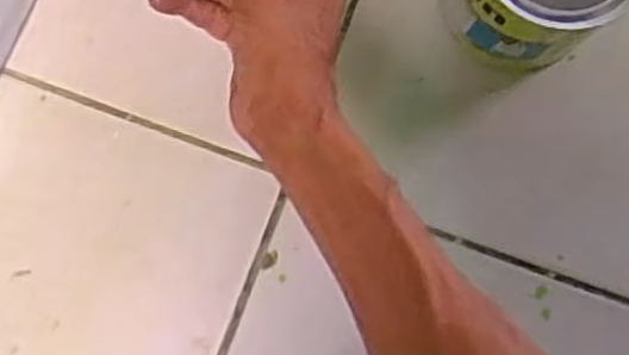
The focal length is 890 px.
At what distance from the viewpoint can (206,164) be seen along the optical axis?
593 millimetres

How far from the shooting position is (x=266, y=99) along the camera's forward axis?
42.8 cm

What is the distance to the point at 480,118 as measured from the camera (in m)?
0.589

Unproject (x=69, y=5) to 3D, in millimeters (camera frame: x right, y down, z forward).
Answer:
(-163, -114, 587)

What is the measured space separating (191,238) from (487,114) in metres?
0.213

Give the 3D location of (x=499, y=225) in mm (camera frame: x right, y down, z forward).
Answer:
(123, 32, 589)

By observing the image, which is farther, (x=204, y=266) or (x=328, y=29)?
(x=204, y=266)

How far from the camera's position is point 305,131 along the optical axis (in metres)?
0.420

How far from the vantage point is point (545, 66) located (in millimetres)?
584

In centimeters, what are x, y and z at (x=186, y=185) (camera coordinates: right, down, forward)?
(-8.5, 0.5, 59.2)

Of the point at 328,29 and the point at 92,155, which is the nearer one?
the point at 328,29

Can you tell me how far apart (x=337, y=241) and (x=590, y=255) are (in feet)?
0.785

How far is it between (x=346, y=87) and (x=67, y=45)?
0.188 m

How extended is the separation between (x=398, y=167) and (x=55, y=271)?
0.234m

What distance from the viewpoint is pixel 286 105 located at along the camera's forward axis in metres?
0.423

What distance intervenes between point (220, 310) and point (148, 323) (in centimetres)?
4.7

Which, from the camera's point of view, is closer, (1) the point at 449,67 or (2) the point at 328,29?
(2) the point at 328,29

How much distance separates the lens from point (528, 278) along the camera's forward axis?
1.919 feet

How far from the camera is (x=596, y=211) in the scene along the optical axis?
1.915 feet

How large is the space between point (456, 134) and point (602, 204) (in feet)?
0.346

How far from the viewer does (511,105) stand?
0.586 meters
